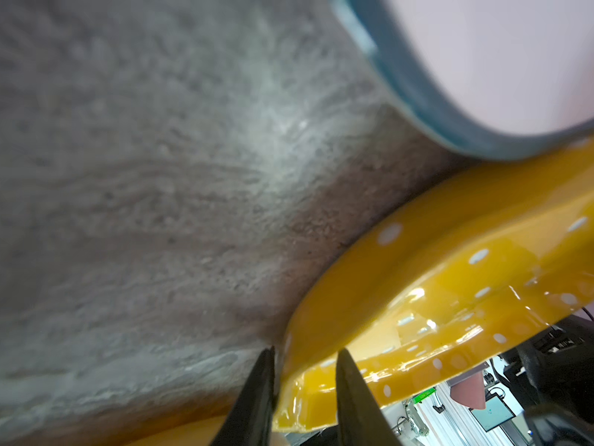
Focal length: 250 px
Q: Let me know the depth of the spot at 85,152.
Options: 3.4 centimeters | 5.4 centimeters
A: 3.4 centimeters
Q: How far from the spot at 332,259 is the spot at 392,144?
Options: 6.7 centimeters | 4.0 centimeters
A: 4.0 centimeters
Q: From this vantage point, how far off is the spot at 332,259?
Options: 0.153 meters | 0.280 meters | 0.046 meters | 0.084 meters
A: 0.084 meters
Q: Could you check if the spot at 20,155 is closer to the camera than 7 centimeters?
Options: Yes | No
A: Yes
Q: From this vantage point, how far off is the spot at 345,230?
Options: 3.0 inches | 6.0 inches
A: 3.0 inches
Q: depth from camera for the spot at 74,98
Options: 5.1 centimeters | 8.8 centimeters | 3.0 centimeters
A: 3.0 centimeters
